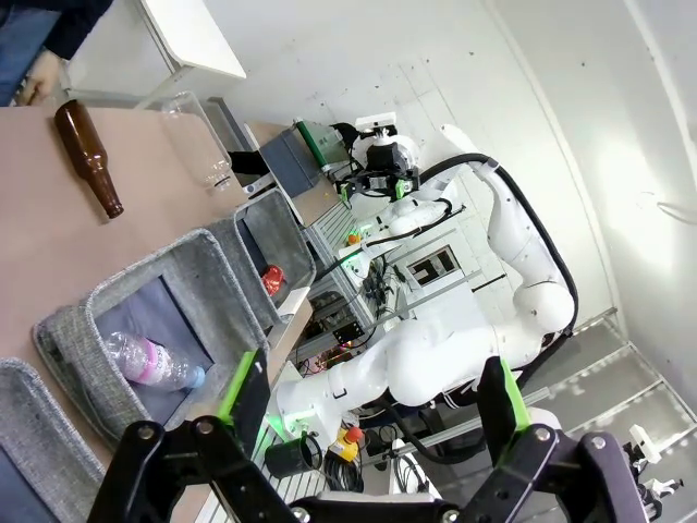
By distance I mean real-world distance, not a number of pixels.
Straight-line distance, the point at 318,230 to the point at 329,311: 17 in.
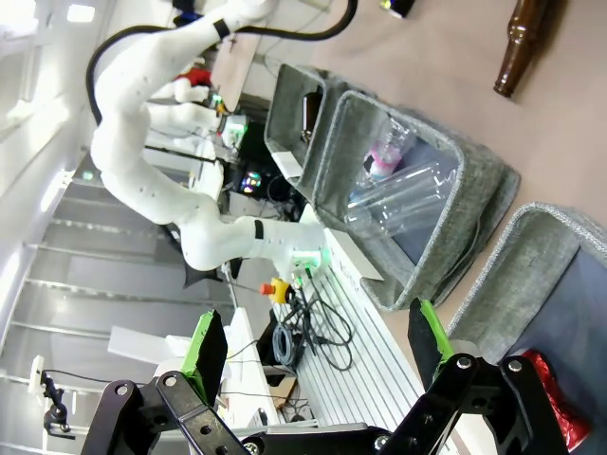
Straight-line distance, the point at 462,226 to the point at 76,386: 125 in.
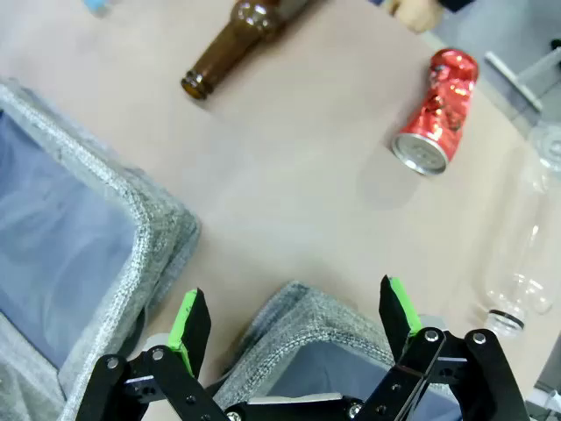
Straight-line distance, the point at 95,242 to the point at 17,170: 5 in.
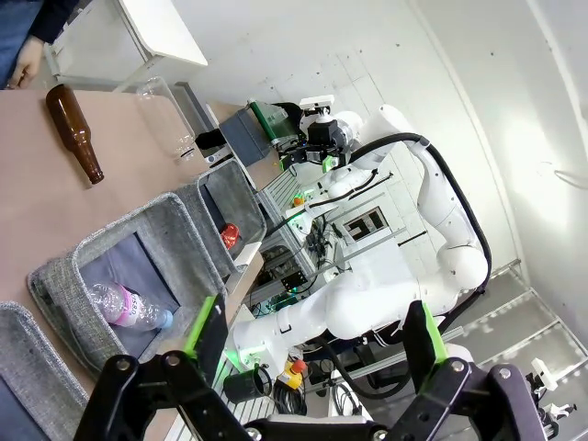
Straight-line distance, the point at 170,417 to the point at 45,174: 18 in.
